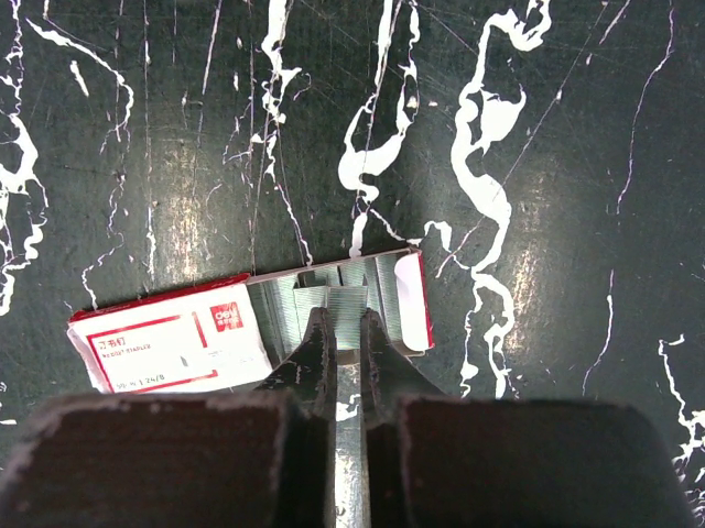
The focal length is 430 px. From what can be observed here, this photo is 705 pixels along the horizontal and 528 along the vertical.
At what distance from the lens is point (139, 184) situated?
0.152m

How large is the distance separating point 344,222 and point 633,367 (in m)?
0.135

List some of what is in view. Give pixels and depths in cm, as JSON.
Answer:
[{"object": "opened box", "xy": [175, 347], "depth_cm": 15.7}]

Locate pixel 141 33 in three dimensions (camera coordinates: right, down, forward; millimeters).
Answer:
(-70, -77, 140)

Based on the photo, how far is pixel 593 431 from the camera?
32 mm

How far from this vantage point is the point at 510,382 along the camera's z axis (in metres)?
0.178

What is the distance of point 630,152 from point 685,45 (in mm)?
37

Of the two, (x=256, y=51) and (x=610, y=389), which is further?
(x=610, y=389)

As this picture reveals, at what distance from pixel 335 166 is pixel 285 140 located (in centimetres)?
1.9

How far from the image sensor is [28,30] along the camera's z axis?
138 millimetres

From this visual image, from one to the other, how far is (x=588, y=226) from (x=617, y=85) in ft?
0.163

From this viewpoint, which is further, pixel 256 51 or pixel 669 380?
pixel 669 380

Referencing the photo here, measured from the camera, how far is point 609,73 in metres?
0.147

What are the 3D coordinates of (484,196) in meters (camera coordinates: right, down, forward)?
(0.046, -0.026, 0.157)

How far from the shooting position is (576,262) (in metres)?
0.165

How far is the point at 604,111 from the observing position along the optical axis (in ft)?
0.493

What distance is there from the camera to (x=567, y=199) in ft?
0.520
